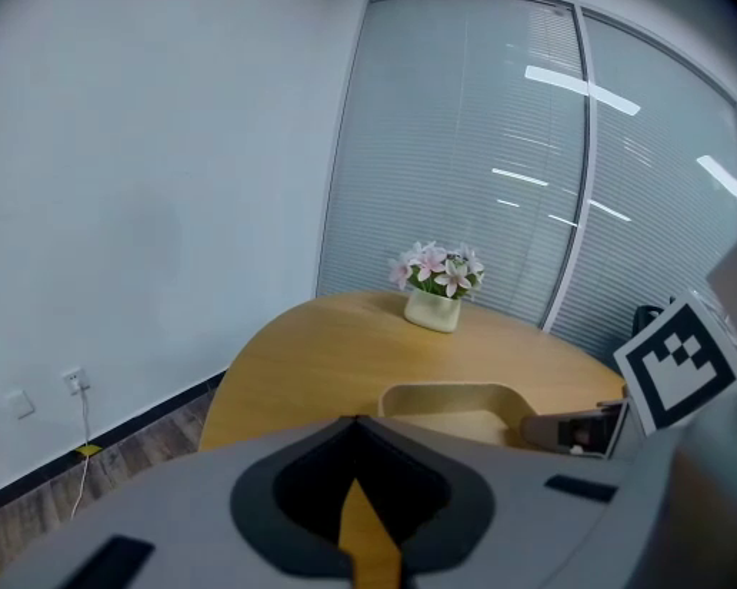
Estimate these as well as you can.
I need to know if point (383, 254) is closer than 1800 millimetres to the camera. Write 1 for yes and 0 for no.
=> 1
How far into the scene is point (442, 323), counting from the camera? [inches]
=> Maybe 17.9 inches.
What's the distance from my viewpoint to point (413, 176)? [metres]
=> 0.842 metres or so.
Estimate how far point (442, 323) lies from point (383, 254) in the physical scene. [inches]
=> Straight line: 22.1 inches.
